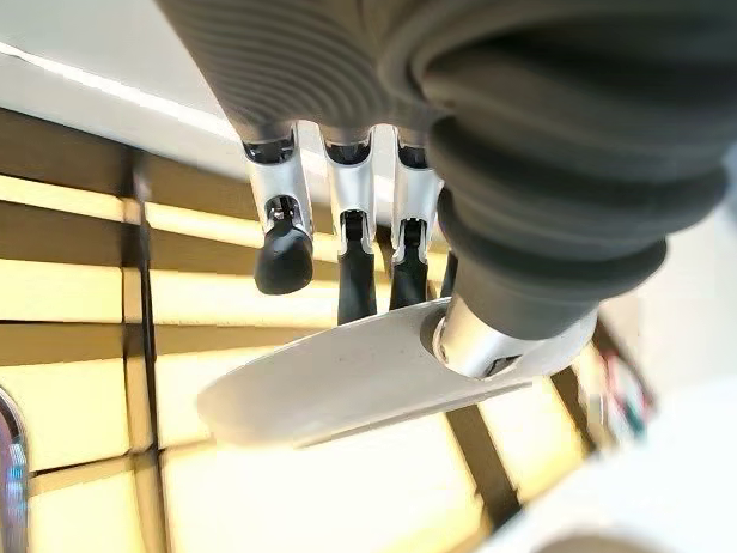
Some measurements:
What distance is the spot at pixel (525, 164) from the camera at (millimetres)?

Around 57 millimetres.

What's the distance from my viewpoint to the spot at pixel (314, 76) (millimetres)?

Around 80 millimetres.

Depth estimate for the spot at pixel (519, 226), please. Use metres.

Around 0.061 metres.

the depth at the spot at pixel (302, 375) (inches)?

Around 4.4 inches.

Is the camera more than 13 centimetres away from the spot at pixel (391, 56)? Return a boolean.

False

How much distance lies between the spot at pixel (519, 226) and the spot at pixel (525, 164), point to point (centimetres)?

Around 1.0 centimetres.

